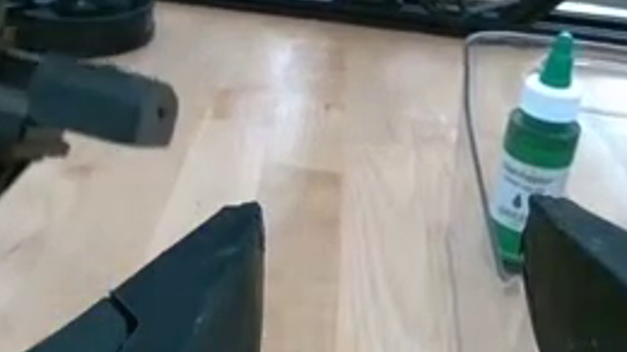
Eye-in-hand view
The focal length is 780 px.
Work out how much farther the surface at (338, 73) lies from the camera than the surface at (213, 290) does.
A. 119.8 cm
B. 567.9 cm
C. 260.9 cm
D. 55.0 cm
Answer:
D.
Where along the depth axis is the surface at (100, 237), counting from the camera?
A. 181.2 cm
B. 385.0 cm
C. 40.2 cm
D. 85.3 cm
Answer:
C.
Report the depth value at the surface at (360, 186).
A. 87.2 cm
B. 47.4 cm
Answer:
B.
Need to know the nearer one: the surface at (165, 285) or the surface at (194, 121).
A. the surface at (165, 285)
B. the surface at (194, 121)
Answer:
A.
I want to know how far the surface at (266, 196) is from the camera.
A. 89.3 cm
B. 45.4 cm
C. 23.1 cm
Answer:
B.
